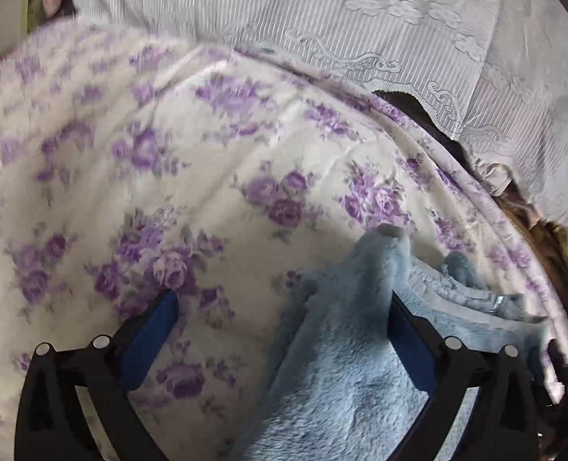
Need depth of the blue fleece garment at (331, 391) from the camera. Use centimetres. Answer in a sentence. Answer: It's about 7.7 cm away.
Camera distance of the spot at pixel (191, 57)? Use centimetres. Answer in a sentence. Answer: Its depth is about 20.5 cm.
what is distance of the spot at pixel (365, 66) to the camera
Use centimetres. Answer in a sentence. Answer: I'd estimate 28.6 cm.
